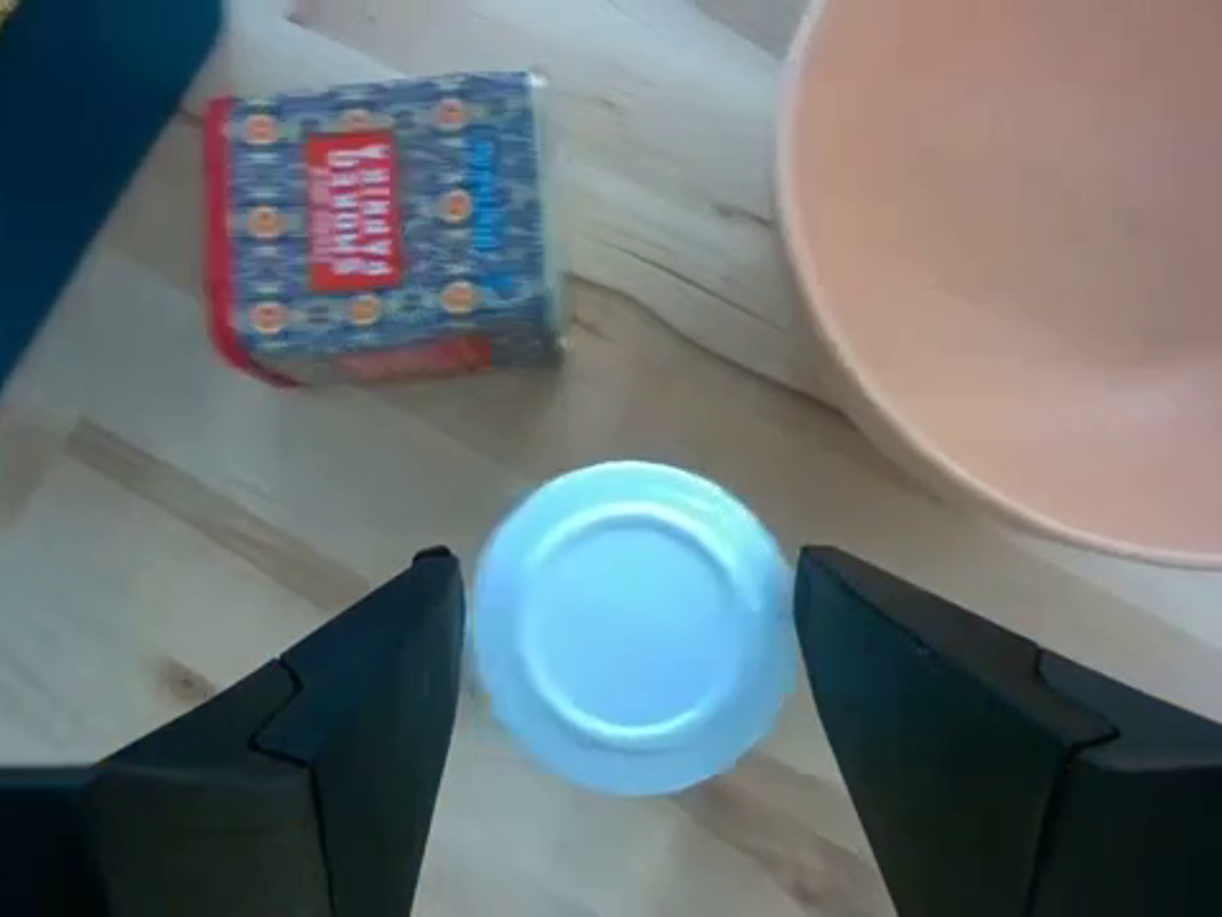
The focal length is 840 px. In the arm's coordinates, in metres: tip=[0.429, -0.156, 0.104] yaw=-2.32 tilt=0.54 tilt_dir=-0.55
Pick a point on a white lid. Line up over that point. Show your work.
White lid: pixel (632, 625)
Where the gripper would land: (646, 596)
Gap right in the image ≈ -0.002 m
Gap up in the image ≈ -0.004 m
Image right, in the arm's axes = (cos(yaw), sin(yaw)) = (cos(-2.32), sin(-2.32)) = (-0.681, -0.732)
Image up, in the arm's axes = (-sin(yaw), cos(yaw)) = (0.732, -0.681)
Move = gap right * image right + gap up * image up = -0.002 * (-0.681, -0.732) + (-0.004) * (0.732, -0.681) = (-0.002, 0.004) m
Goal = tip + move = (0.429, -0.156) + (-0.002, 0.004) = (0.427, -0.152) m
Length of the move = sqrt((-0.002)^2 + 0.004^2) = 0.004 m
Lined up already (within 0.02 m)? 0.004 < 0.02, so yes
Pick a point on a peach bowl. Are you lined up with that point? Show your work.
Peach bowl: pixel (1106, 255)
Where the gripper would land: (646, 596)
Gap right in the image ≈ 0.116 m
Gap up in the image ≈ 0.086 m
Image right, in the arm's axes = (cos(yaw), sin(yaw)) = (cos(-2.32), sin(-2.32)) = (-0.681, -0.732)
Image up, in the arm's axes = (-sin(yaw), cos(yaw)) = (0.732, -0.681)
Move = gap right * image right + gap up * image up = 0.116 * (-0.681, -0.732) + 0.086 * (0.732, -0.681) = (-0.016, -0.143) m
Goal = tip + move = (0.429, -0.156) + (-0.016, -0.143) = (0.413, -0.299) m
Length of the move = sqrt((-0.016)^2 + (-0.143)^2) = 0.144 m
Lined up (within 0.02 m)? 0.144 >= 0.02, so no
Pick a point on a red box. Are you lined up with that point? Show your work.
Red box: pixel (383, 227)
Where the gripper would land: (646, 596)
Gap right in the image ≈ -0.060 m
Gap up in the image ≈ 0.084 m
Image right, in the arm's axes = (cos(yaw), sin(yaw)) = (cos(-2.32), sin(-2.32)) = (-0.681, -0.732)
Image up, in the arm's axes = (-sin(yaw), cos(yaw)) = (0.732, -0.681)
Move = gap right * image right + gap up * image up = -0.060 * (-0.681, -0.732) + 0.084 * (0.732, -0.681) = (0.102, -0.013) m
Goal = tip + move = (0.429, -0.156) + (0.102, -0.013) = (0.531, -0.169) m
Length of the move = sqrt(0.102^2 + (-0.013)^2) = 0.103 m
Lined up (within 0.02 m)? 0.103 >= 0.02, so no
